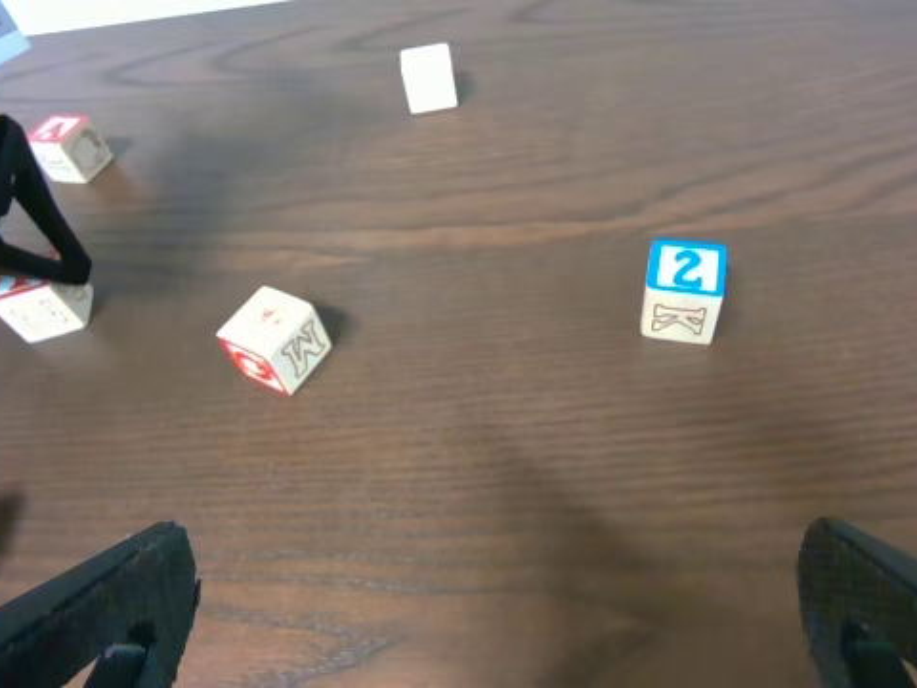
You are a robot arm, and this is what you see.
If you average the pixel positions of the plain pale cube at (426, 67) and the block at (274, 335), is the result to the right or left of the plain pale cube at (426, 67)?
a. left
b. right
a
If things can only be pushed rightward in the camera's view, which of the plain pale cube at (426, 67) or the block at (274, 335) should be pushed to widen the gap between them?
a. the plain pale cube
b. the block
a
Were both items moved onto the same ray from the camera without changing their distances, which would be the occluder, the plain pale cube at (426, 67) or the block at (274, 335)?
a. the plain pale cube
b. the block
b
